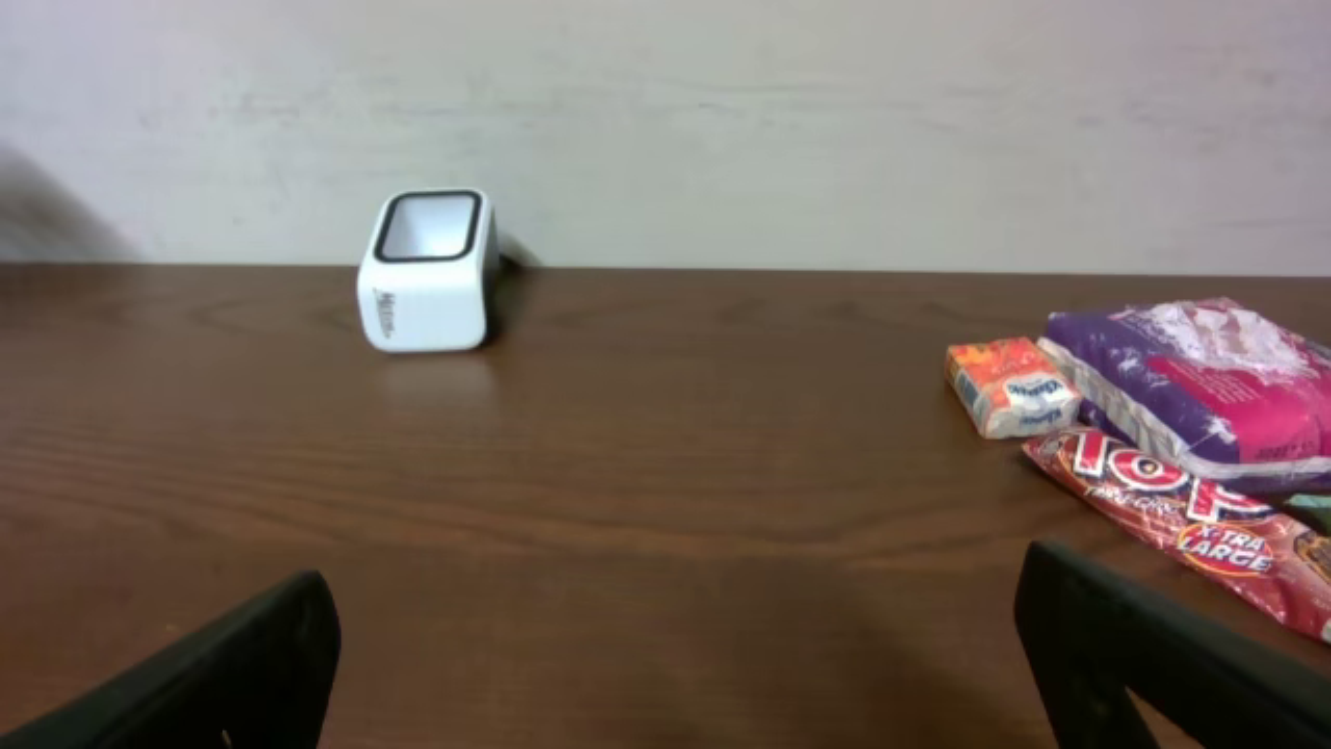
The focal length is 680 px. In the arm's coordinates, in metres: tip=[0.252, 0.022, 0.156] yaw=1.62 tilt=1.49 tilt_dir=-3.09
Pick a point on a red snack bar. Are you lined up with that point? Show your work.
Red snack bar: pixel (1244, 544)
Going straight down, the gripper lands: below the image
Gap right in the image ~ 0.257 m
Gap up in the image ~ 0.158 m
Image right, in the arm's axes = (cos(yaw), sin(yaw)) = (cos(1.62), sin(1.62)) = (-0.049, 0.999)
Image up, in the arm's axes = (-sin(yaw), cos(yaw)) = (-0.999, -0.049)
Move = gap right * image right + gap up * image up = 0.257 * (-0.049, 0.999) + 0.158 * (-0.999, -0.049) = (-0.170, 0.249) m
New position = tip + move = (0.252, 0.022) + (-0.170, 0.249) = (0.082, 0.271) m
Length of the move = sqrt((-0.170)**2 + 0.249**2) = 0.301 m
Lined up (within 0.02 m)? 0.301 >= 0.02, so no
